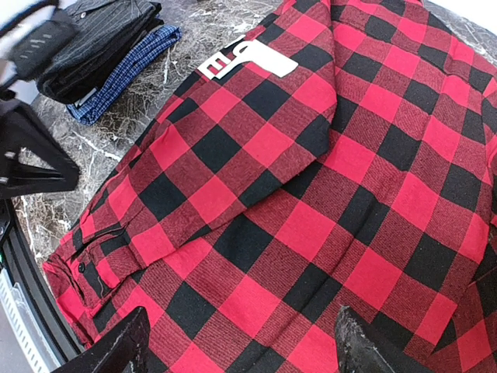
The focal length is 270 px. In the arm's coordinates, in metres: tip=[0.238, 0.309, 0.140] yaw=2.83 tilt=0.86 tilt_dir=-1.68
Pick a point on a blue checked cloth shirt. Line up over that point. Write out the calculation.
Blue checked cloth shirt: at (165, 36)
Spot straight below the gripper: (275, 304)
Offset right in the picture ≈ -0.148 m
Offset up in the picture ≈ 0.365 m
Picture right, in the arm's axes = (cos(yaw), sin(yaw)) = (cos(2.83), sin(2.83)) = (-0.952, 0.307)
Picture up, in the arm's axes = (-sin(yaw), cos(yaw)) = (-0.307, -0.952)
Move = offset right * picture right + offset up * picture up = -0.148 * (-0.952, 0.307) + 0.365 * (-0.307, -0.952) = (0.029, -0.393) m
Target = tip + move = (0.238, 0.309) + (0.029, -0.393) = (0.267, -0.084) m
Length of the move = sqrt(0.029^2 + (-0.393)^2) = 0.394 m
Lined up before moving (within 0.02 m)? 0.394 >= 0.02, so no
